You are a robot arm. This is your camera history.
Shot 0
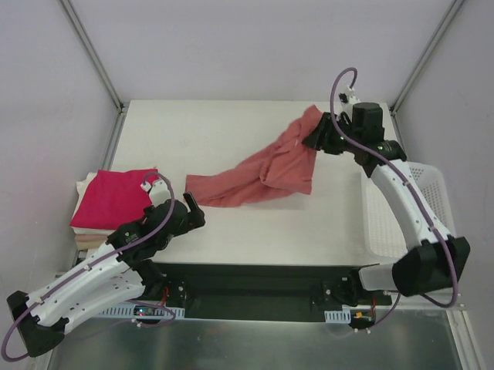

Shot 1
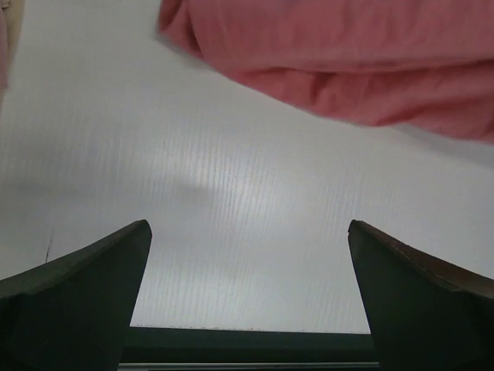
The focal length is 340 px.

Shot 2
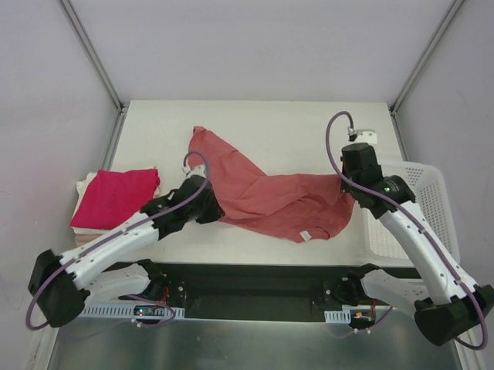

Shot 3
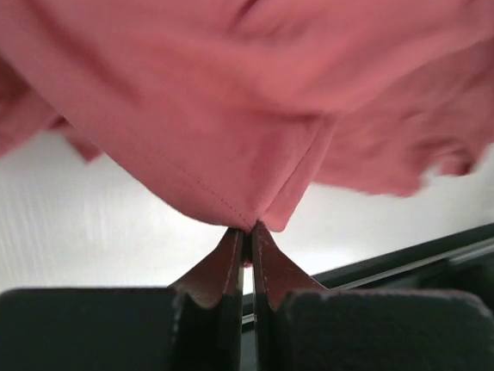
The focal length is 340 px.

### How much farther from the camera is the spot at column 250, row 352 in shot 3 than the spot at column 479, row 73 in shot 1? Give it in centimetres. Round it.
4 centimetres

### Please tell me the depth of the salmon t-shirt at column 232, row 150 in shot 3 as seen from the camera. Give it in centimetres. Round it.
22 centimetres

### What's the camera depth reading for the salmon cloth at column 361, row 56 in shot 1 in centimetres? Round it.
24 centimetres

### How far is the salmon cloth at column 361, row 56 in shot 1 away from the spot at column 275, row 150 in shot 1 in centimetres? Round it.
9 centimetres

